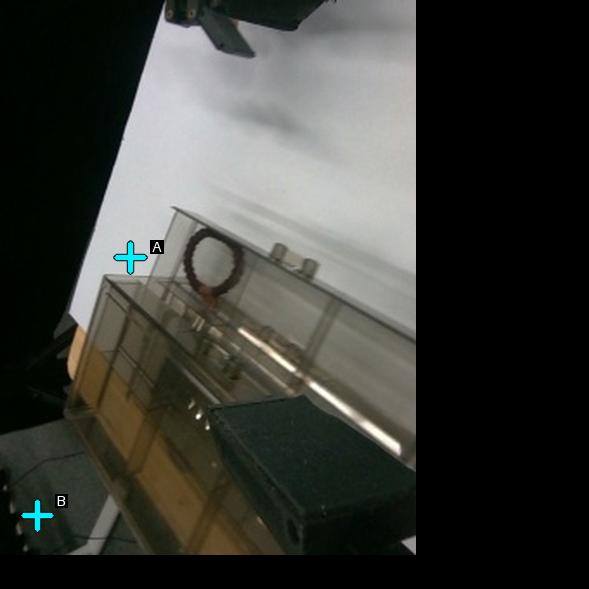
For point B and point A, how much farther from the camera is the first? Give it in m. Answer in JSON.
{"estimate_m": 1.413}
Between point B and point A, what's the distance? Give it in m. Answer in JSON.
{"estimate_m": 1.956}
